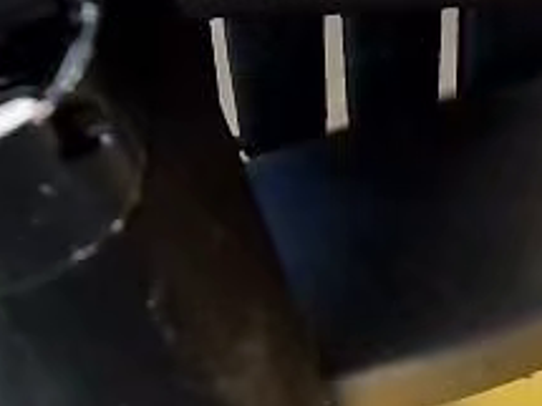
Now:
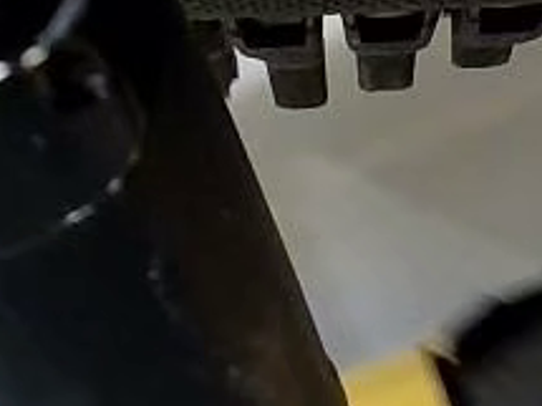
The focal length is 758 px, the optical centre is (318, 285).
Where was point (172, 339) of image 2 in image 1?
on the gripper
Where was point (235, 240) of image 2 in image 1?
on the gripper
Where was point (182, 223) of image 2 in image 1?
on the gripper
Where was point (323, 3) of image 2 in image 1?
on the gripper
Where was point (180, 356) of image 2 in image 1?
on the gripper
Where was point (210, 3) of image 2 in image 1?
on the gripper
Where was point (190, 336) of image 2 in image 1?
on the gripper
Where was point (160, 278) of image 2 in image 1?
on the gripper
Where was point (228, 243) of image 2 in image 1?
on the gripper
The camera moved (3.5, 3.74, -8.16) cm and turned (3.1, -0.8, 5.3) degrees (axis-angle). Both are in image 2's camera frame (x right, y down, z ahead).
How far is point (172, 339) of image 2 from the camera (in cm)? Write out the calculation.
In image 1: it moves with the camera, so can't triangulate
Depth by eye: about 7.4 cm
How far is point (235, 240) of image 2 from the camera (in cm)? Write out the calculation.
In image 1: it moves with the camera, so can't triangulate
Depth by eye: about 7.3 cm
